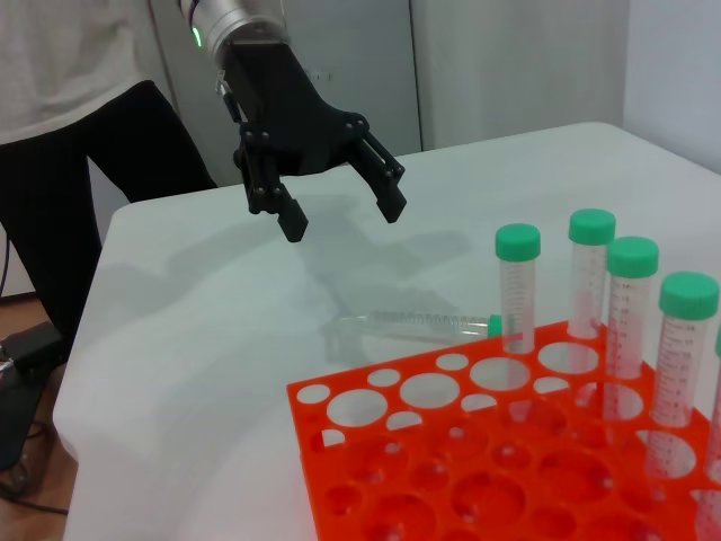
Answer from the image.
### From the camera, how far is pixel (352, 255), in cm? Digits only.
63.8

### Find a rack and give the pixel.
(451, 452)

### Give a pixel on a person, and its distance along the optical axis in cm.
(68, 169), 127.1 centimeters

